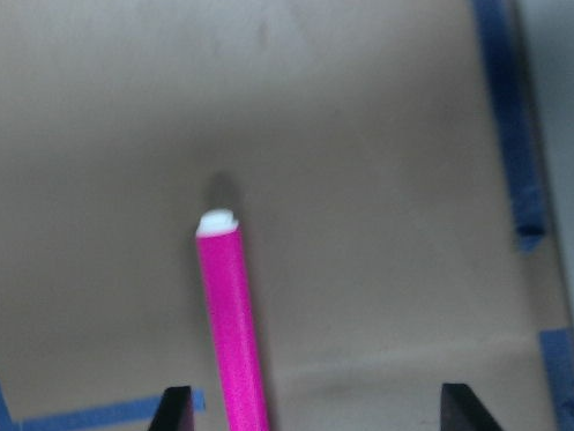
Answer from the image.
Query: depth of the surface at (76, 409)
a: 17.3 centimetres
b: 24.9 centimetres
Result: b
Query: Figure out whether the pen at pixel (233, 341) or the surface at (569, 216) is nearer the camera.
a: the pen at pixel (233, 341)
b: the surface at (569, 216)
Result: b
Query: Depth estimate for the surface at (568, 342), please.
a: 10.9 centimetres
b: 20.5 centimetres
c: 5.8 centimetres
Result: b
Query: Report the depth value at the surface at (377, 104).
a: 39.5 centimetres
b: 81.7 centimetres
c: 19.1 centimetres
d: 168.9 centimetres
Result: c
